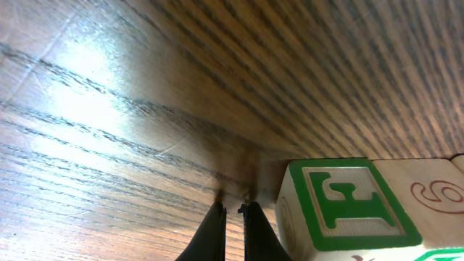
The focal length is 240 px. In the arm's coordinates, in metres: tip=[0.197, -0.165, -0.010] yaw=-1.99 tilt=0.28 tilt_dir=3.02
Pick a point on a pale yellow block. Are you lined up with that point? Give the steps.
Pale yellow block: pixel (424, 180)
Spot straight below the gripper: (230, 208)
Gap right in the image ≈ 0.068 m
Gap up in the image ≈ 0.023 m
Image right, in the arm's axes = (cos(yaw), sin(yaw)) = (cos(-1.99), sin(-1.99)) = (-0.407, -0.913)
Image up, in the arm's axes = (-sin(yaw), cos(yaw)) = (0.913, -0.407)
Move = gap right * image right + gap up * image up = 0.068 * (-0.407, -0.913) + 0.023 * (0.913, -0.407) = (-0.007, -0.071) m
Goal = tip + move = (0.197, -0.165) + (-0.007, -0.071) = (0.190, -0.236) m
Length of the move = sqrt((-0.007)^2 + (-0.071)^2) = 0.071 m
Lined up (within 0.02 m)? 0.071 >= 0.02, so no
